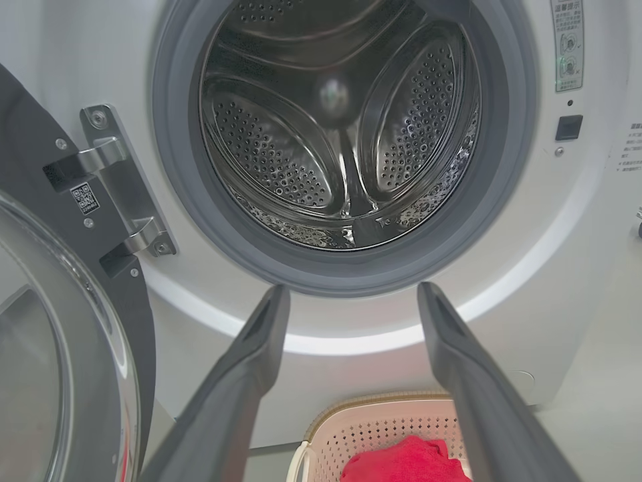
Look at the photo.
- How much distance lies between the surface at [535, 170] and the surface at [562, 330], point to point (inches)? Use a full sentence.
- In the real scene, the surface at [535, 170] and the surface at [562, 330] are separated by 8.7 in, point to point.
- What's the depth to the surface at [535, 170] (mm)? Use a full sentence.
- The distance between the lens and the surface at [535, 170] is 280 mm.
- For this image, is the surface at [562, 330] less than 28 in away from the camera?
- Yep.
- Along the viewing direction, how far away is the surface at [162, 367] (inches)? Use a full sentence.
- The estimated depth of the surface at [162, 367] from the camera is 15.3 in.
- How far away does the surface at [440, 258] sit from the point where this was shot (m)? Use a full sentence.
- Measured from the camera, the surface at [440, 258] is 0.327 m away.
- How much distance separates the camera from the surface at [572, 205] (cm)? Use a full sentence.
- The camera is separated from the surface at [572, 205] by 29.1 cm.
